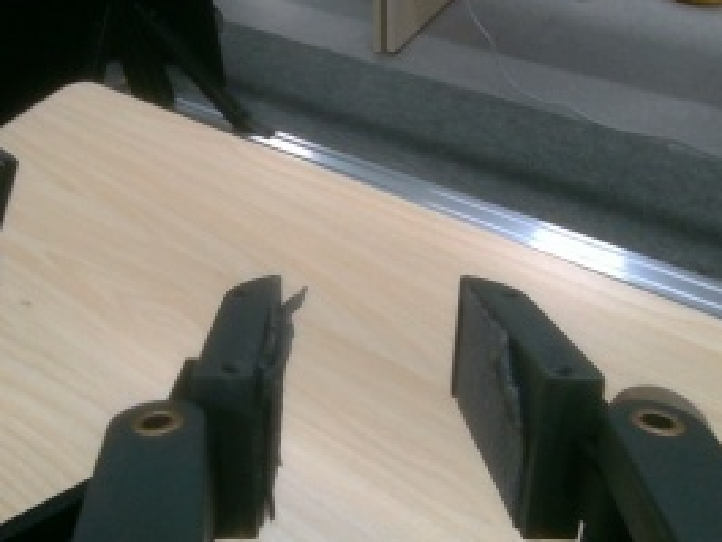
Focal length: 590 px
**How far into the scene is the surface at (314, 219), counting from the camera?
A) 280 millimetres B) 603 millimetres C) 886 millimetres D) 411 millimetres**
D) 411 millimetres

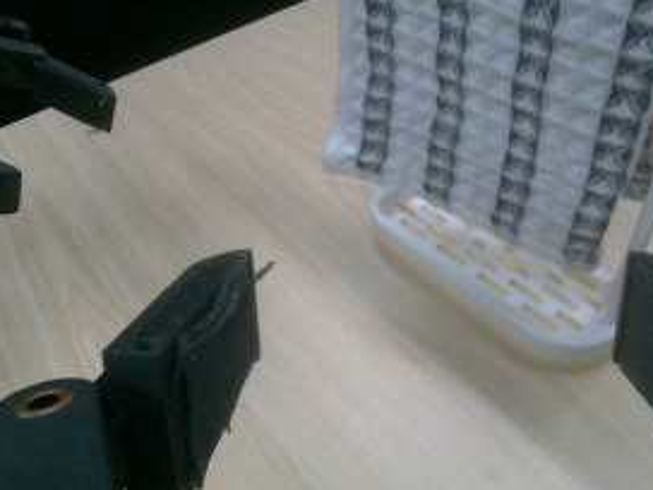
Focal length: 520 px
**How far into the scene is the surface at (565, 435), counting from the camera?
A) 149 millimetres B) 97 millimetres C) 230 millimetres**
C) 230 millimetres

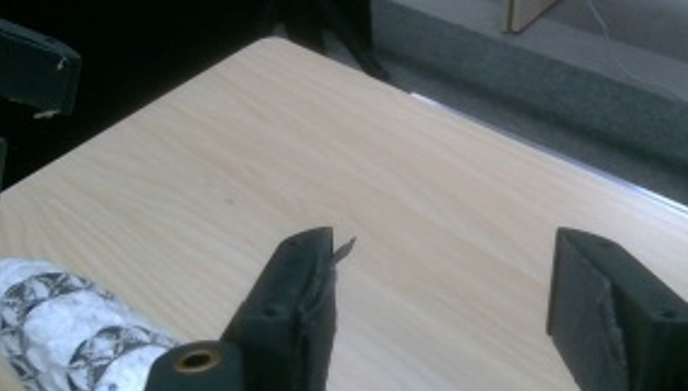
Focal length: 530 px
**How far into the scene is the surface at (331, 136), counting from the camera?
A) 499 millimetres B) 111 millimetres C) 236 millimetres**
A) 499 millimetres

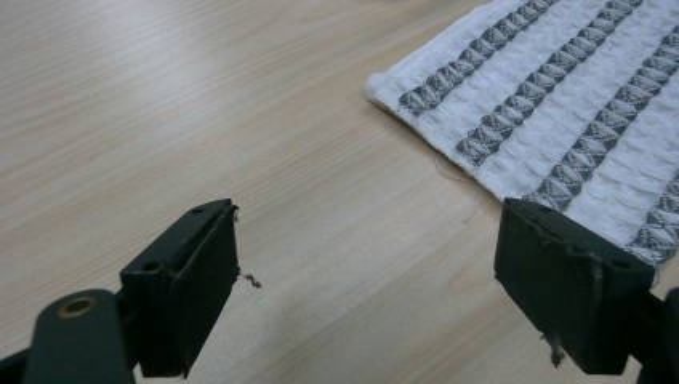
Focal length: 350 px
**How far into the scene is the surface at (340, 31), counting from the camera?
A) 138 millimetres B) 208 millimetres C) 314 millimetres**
B) 208 millimetres

